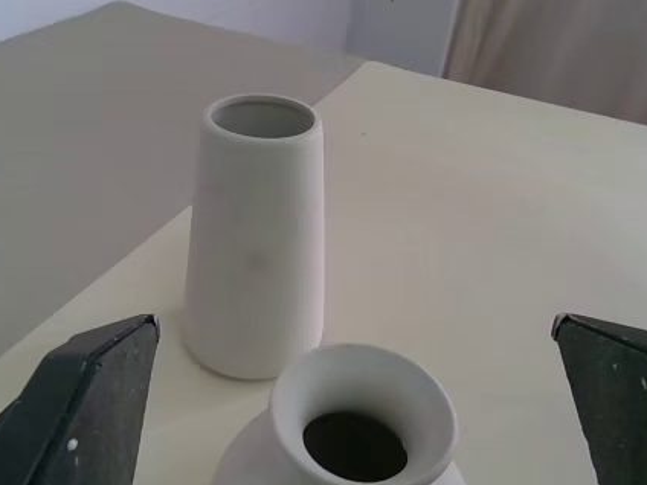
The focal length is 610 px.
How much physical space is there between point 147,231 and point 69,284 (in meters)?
0.08

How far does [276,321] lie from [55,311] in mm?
148

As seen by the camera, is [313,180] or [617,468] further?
[313,180]

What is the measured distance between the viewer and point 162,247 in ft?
1.38

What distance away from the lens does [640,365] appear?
0.08 meters

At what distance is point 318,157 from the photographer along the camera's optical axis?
0.935 feet

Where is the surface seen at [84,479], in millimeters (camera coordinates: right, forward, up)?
(-28, 67, -28)

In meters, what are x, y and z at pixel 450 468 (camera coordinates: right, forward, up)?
(0.035, 0.164, -0.063)

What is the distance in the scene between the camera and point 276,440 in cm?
14.4

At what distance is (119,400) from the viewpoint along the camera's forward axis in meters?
0.08

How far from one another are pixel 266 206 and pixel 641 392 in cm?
20.9

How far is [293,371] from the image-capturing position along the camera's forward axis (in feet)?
0.52

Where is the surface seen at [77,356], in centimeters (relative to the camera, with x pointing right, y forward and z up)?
(-3.2, 7.5, -1.5)

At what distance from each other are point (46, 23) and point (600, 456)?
0.85 meters

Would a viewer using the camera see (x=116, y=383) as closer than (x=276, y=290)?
Yes

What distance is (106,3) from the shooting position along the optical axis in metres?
0.86

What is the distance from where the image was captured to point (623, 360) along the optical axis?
0.08 meters

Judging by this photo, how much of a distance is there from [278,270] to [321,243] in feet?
0.11

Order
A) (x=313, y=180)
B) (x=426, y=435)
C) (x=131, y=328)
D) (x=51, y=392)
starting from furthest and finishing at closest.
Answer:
(x=313, y=180), (x=426, y=435), (x=131, y=328), (x=51, y=392)

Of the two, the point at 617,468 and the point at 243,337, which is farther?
the point at 243,337

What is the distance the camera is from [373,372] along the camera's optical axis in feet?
0.54

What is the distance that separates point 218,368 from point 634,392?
26.1 centimetres

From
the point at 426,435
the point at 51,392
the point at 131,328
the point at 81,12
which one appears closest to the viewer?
the point at 51,392
